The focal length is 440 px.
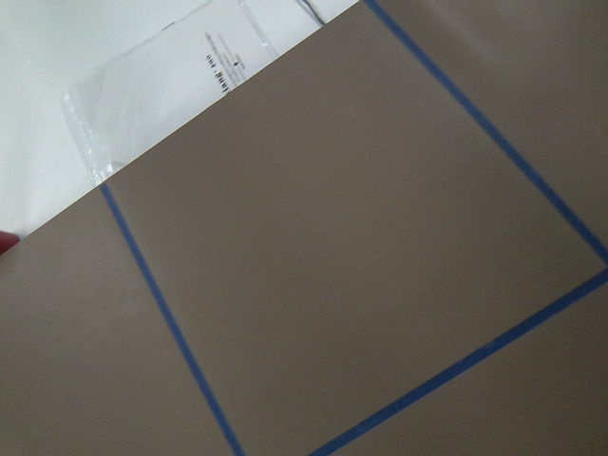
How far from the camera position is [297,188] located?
490 millimetres

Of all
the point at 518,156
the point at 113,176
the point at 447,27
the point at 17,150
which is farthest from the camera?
the point at 17,150

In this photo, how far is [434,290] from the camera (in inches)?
16.93

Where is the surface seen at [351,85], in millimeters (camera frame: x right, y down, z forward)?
(53, -166, 502)

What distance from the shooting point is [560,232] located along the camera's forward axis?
414mm

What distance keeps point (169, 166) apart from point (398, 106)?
27.7 centimetres

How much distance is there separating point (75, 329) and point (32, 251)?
12.2cm

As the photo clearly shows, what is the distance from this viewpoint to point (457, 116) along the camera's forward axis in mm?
464

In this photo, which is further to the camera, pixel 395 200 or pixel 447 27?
pixel 447 27

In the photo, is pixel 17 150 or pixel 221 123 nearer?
pixel 221 123

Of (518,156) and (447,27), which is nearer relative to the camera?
(518,156)

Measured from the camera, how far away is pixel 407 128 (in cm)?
47.5

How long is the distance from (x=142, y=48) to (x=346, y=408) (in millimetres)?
631

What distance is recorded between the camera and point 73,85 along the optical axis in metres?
0.737

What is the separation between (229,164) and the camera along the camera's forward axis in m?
0.517

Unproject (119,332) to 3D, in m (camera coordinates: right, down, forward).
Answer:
(-0.210, 0.115, 0.502)

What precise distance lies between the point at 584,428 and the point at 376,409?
175 millimetres

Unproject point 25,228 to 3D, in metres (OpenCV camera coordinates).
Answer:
(-0.439, -0.003, 0.693)

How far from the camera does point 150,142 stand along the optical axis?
67.2 cm

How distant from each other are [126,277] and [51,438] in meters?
0.195

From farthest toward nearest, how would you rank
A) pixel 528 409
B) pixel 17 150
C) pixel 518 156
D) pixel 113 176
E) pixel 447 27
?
pixel 17 150
pixel 113 176
pixel 447 27
pixel 518 156
pixel 528 409

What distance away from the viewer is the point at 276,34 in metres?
0.664

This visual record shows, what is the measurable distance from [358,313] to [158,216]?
262mm
